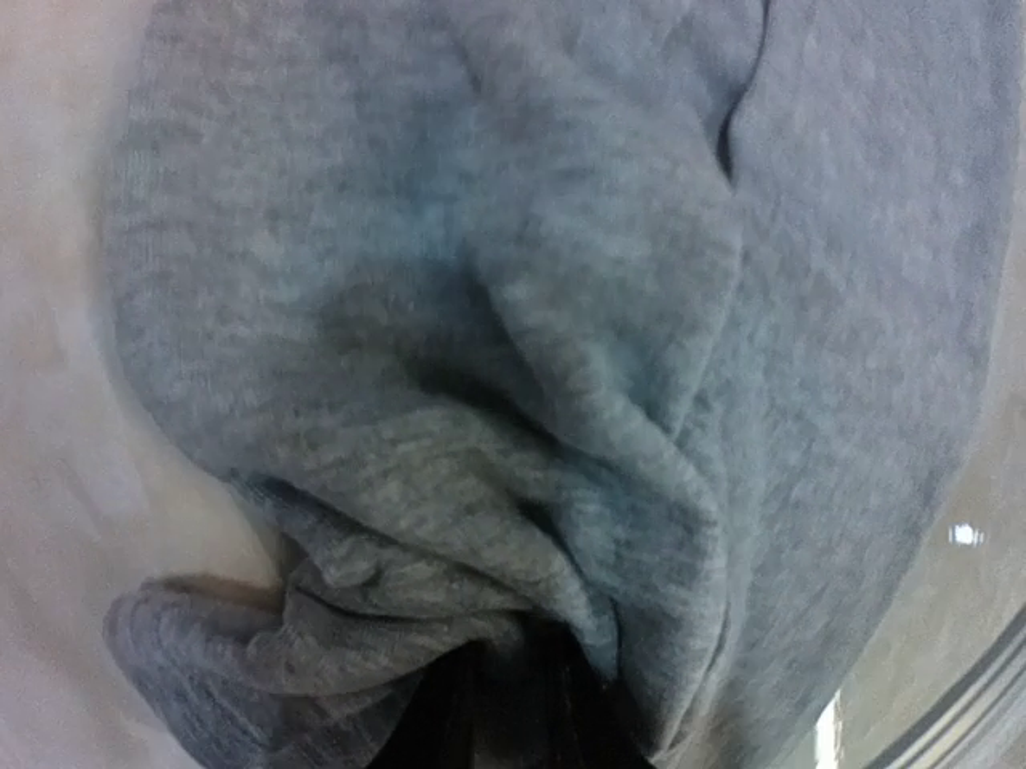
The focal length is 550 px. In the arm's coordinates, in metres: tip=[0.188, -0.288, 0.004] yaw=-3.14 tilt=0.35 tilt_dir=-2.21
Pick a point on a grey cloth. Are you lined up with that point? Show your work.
Grey cloth: pixel (574, 313)
Going straight down, the gripper lands at: (507, 649)
Gap right in the image ≈ 0.009 m
Gap up in the image ≈ 0.063 m
Image right, in the arm's axes = (cos(yaw), sin(yaw)) = (cos(-3.14), sin(-3.14)) = (-1.000, -0.002)
Image up, in the arm's axes = (-sin(yaw), cos(yaw)) = (0.002, -1.000)
Move = gap right × image right + gap up × image up = 0.009 × (-1.000, -0.002) + 0.063 × (0.002, -1.000) = (-0.009, -0.063) m
New position = tip + move = (0.188, -0.288) + (-0.009, -0.063) = (0.179, -0.351) m
Length of the move = √((-0.009)² + (-0.063)²) = 0.064 m
Lined up (within 0.02 m)? 0.064 ≥ 0.02, so no
